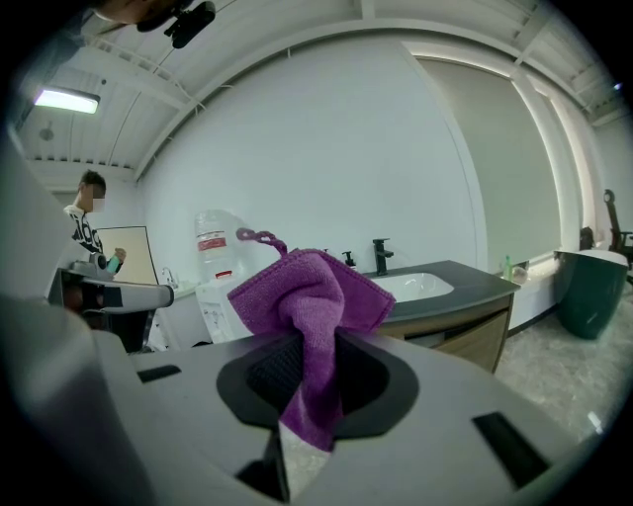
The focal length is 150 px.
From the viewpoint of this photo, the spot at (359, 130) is 71.9 cm away.
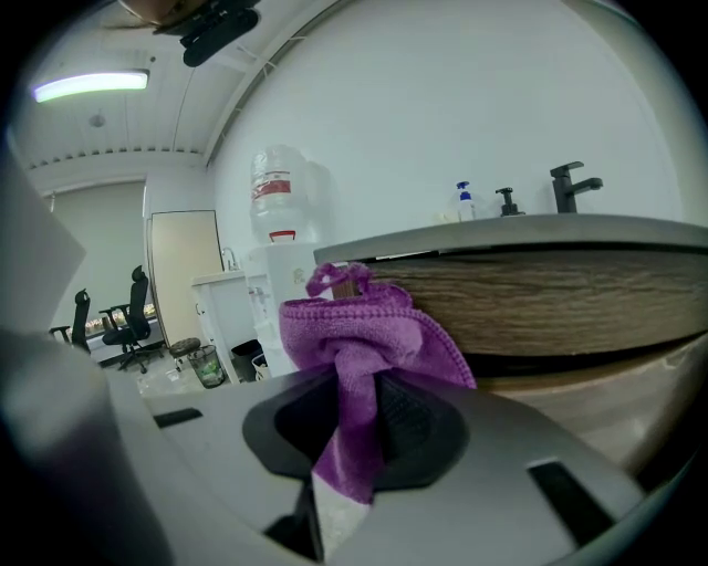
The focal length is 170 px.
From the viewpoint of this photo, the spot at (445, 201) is 45.5 cm away.
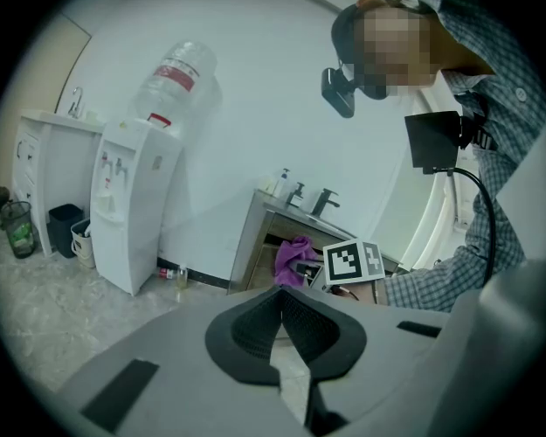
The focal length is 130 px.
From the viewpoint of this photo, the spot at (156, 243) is 67.7 cm away.
